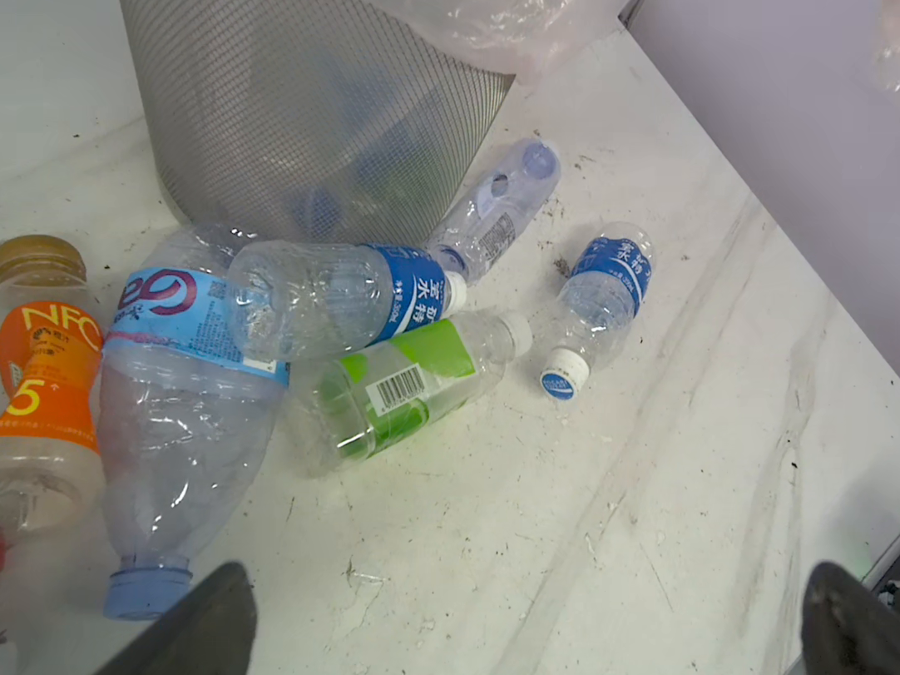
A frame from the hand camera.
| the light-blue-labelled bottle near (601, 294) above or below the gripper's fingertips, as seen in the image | Above. |
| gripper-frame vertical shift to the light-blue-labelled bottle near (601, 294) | Down 12 cm. |
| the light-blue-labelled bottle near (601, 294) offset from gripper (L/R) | Right 6 cm. |
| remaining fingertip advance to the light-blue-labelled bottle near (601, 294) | 32 cm. |
